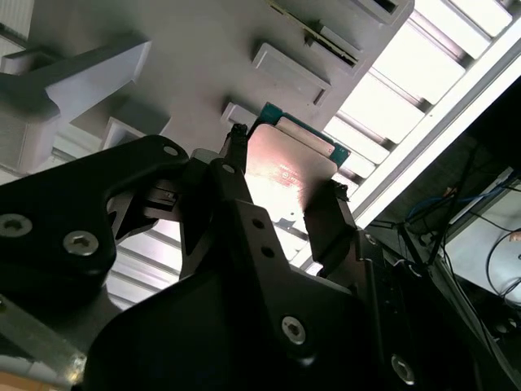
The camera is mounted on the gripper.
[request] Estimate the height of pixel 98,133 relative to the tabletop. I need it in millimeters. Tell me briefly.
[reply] Relative to the tabletop, the height of pixel 98,133 is 0 millimeters.
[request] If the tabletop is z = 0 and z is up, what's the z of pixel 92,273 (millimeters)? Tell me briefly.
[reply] Relative to the tabletop, the height of pixel 92,273 is 203 millimeters.
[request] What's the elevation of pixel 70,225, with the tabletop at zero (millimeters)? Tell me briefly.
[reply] Relative to the tabletop, the height of pixel 70,225 is 194 millimeters.
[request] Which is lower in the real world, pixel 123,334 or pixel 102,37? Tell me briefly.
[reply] The one that's lower is pixel 102,37.
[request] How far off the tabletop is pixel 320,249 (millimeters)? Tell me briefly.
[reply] Relative to the tabletop, the height of pixel 320,249 is 148 millimeters.
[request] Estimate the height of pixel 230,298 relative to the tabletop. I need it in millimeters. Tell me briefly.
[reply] Relative to the tabletop, the height of pixel 230,298 is 199 millimeters.
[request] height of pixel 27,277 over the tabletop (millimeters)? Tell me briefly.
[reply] Measured up from the tabletop, pixel 27,277 is at 207 millimeters.
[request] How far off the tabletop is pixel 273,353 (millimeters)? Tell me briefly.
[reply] Pixel 273,353 is 215 millimeters above the tabletop.
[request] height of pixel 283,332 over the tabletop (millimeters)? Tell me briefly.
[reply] Measured up from the tabletop, pixel 283,332 is at 210 millimeters.
